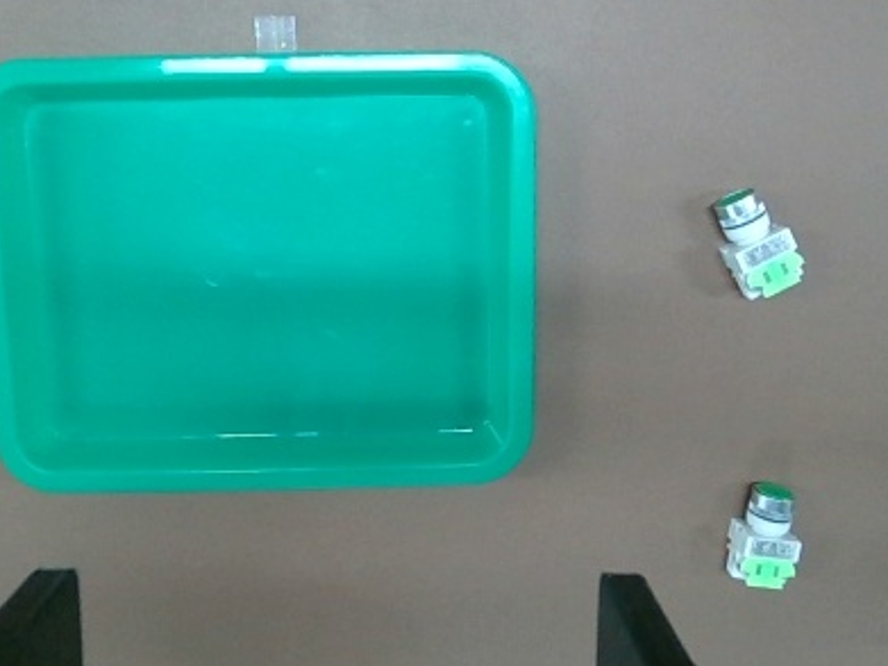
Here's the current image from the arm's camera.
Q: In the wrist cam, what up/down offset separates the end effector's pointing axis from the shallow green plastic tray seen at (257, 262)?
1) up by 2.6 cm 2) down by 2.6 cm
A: 1
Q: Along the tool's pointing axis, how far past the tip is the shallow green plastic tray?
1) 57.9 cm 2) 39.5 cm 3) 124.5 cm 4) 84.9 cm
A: 2
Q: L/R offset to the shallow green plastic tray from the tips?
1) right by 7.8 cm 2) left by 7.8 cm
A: 2
